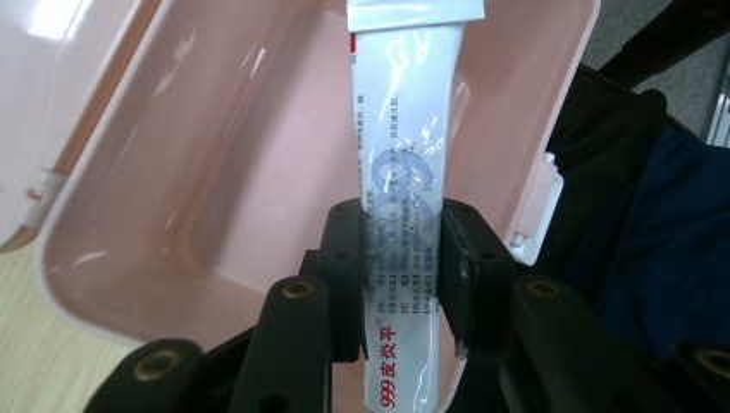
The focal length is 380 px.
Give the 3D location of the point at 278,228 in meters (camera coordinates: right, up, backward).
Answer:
(-0.061, -0.015, -0.262)

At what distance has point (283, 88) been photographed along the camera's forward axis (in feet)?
0.869

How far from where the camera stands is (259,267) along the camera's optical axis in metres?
0.259

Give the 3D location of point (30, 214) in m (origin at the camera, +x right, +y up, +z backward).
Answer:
(-0.112, -0.002, -0.123)

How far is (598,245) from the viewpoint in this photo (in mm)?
339

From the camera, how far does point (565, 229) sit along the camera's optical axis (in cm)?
35.1

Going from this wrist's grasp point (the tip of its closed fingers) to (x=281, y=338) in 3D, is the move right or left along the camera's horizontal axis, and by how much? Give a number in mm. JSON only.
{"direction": "left", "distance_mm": 23}

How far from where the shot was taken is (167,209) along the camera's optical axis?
231 millimetres

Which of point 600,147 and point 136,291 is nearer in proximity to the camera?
point 136,291

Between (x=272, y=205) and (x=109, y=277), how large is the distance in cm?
11.7

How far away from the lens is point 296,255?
0.263m

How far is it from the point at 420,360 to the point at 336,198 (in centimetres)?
18.1

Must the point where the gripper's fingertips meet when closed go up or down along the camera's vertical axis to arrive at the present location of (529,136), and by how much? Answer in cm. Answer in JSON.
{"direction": "up", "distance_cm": 3.9}

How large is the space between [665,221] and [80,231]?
41.9 cm

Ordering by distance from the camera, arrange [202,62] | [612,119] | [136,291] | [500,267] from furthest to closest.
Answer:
[612,119] → [202,62] → [136,291] → [500,267]

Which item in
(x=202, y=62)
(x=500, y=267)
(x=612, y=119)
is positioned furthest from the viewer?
(x=612, y=119)

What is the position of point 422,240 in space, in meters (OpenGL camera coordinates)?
(0.014, -0.008, -0.093)

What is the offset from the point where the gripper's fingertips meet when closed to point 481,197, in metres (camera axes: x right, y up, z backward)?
(0.051, 0.013, -0.082)

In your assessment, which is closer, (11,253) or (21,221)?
(21,221)

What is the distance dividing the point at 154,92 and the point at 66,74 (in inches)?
1.20

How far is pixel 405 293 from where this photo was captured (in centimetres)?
9.5

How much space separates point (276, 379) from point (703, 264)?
15.78 inches

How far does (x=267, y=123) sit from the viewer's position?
10.33 inches

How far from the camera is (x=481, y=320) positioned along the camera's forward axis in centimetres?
7.6

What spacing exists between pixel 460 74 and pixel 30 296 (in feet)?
1.076

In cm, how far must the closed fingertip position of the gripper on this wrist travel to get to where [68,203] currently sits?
11.5
